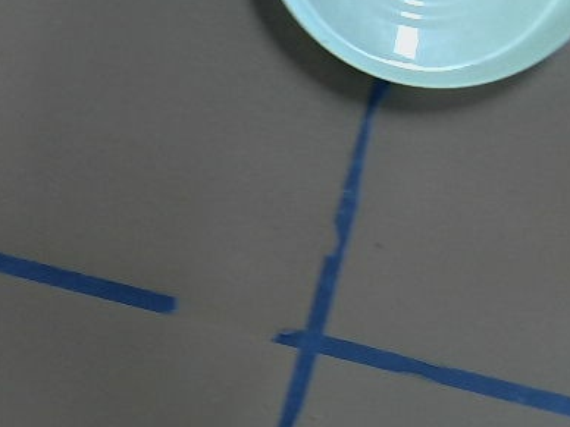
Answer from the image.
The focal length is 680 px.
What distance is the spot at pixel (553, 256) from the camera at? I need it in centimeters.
I'd estimate 36.2 cm.
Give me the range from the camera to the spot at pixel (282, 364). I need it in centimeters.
34.9 cm.
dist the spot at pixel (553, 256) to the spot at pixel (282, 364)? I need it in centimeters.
Approximately 15.2 cm.
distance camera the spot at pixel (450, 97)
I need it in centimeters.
It's 36.4 cm away.
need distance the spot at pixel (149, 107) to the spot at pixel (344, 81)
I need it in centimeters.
Straight line: 10.3 cm.
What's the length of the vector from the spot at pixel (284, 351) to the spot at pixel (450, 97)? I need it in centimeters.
15.9 cm or so.
